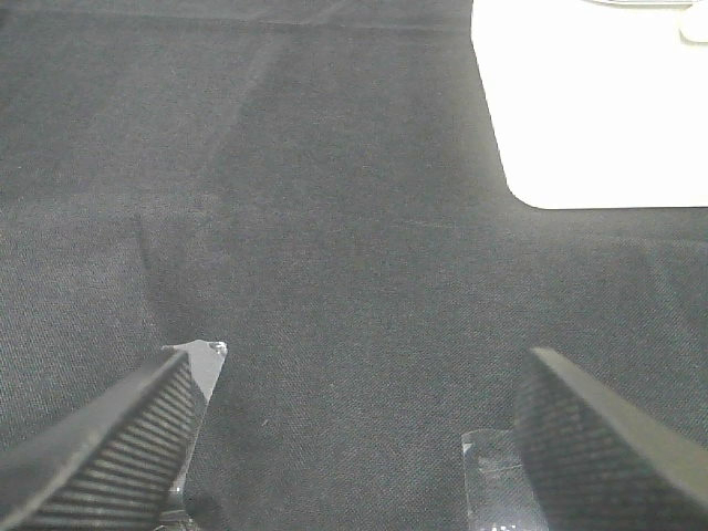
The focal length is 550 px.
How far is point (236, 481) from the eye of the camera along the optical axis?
0.34m

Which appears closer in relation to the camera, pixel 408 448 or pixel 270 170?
pixel 408 448

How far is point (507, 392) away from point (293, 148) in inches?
11.57

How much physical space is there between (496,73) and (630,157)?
6.52 inches

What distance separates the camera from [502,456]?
1.138 ft

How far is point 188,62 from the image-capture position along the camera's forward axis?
0.61 metres

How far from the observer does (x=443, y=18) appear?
2.225 feet

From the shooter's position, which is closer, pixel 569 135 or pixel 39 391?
pixel 39 391

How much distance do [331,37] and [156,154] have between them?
257 millimetres

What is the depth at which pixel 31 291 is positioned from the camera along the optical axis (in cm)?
42.5

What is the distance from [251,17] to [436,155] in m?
0.32

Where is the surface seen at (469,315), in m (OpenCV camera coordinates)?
(0.086, 0.052, 0.413)

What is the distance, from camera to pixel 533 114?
1.803 ft

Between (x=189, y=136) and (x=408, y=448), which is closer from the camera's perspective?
(x=408, y=448)

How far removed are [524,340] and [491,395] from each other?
0.170 feet

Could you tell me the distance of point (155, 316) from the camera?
16.19 inches

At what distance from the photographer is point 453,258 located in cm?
44.7

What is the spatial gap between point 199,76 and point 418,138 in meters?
0.25

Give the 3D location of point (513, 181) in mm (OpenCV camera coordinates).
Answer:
(142, -58, 495)

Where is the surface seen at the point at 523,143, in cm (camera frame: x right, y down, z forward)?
(16.0, -9.7, 52.5)

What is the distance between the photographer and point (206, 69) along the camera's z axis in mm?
608
